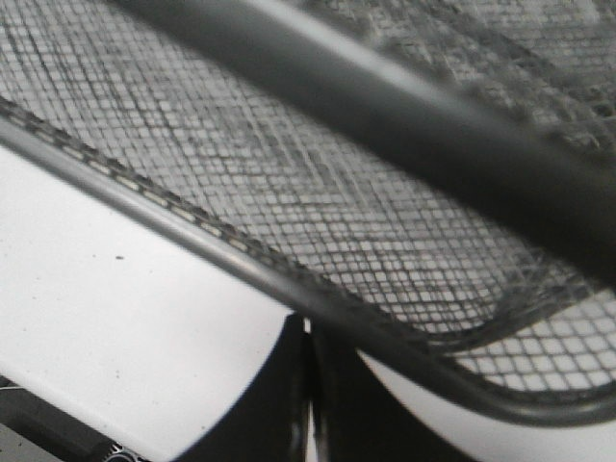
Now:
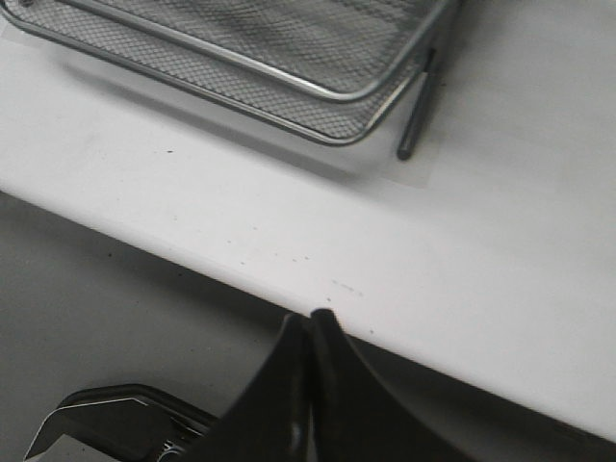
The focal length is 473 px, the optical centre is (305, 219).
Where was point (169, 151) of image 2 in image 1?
[118, 257]
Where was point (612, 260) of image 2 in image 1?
out of view
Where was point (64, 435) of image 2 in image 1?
out of view
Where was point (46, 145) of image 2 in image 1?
out of view
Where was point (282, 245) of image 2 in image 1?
hidden
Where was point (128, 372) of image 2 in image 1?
hidden
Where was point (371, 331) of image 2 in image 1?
out of view
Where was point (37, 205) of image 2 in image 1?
out of view
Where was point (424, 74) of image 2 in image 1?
hidden
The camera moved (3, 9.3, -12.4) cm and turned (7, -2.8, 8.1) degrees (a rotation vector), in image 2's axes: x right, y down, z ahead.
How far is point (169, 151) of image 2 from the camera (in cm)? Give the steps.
Match in image 1: (118, 257)
Lens distortion: small
With the camera's turn undone = (118, 257) rotated by (-7, 2.8, -8.1) degrees = (152, 339)
Shift in y = 339 - 151 = 188 px
Pixels from centre = 339 - 219 = 120 px
Depth = (focal length * move down - pixels from centre * move ahead) / shift = (473 * 9.3 - 120 * (-12.4)) / 188 = (4398.9 - (-1488)) / 188 = 5886.9 / 188 = 31.3 cm
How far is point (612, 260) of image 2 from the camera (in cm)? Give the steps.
Match in image 1: out of view, so can't triangulate
Estimated depth ≈ 28.9 cm
